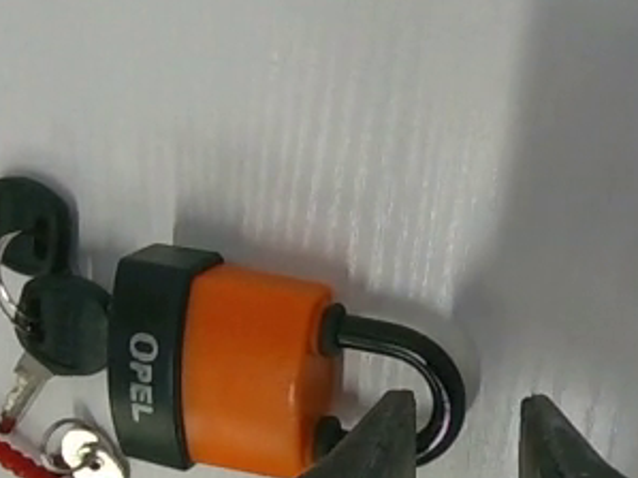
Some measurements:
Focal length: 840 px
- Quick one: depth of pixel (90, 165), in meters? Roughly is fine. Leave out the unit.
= 0.20
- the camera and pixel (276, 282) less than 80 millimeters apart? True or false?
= False
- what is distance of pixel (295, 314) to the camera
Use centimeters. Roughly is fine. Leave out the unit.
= 17
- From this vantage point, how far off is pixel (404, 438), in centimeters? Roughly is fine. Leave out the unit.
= 12
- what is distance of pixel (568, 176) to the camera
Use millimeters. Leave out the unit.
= 153
